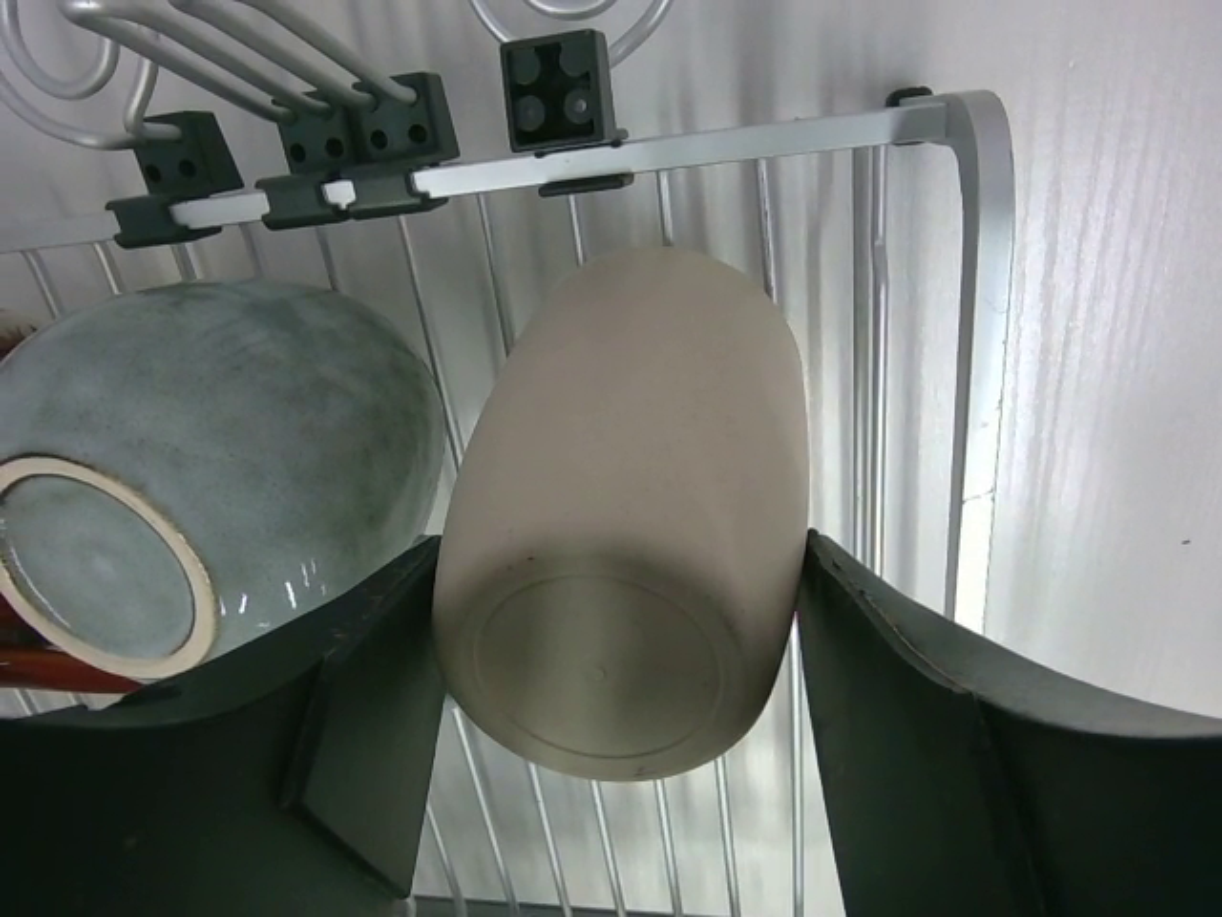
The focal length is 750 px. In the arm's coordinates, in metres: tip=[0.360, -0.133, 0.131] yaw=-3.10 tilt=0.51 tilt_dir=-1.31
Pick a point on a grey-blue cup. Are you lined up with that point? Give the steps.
Grey-blue cup: pixel (222, 447)
Where the gripper would land: (625, 555)
Offset right in the image ≈ -0.075 m
Offset up in the image ≈ 0.024 m
Image right, in the arm's axes = (cos(yaw), sin(yaw)) = (cos(-3.10), sin(-3.10)) = (-0.999, -0.042)
Image up, in the arm's axes = (-sin(yaw), cos(yaw)) = (0.042, -0.999)
Move = offset right * image right + offset up * image up = -0.075 * (-0.999, -0.042) + 0.024 * (0.042, -0.999) = (0.076, -0.021) m
Goal = tip + move = (0.360, -0.133) + (0.076, -0.021) = (0.436, -0.154) m
Distance to move = sqrt(0.076^2 + (-0.021)^2) = 0.079 m
Lined up (within 0.02 m)? 0.079 >= 0.02, so no
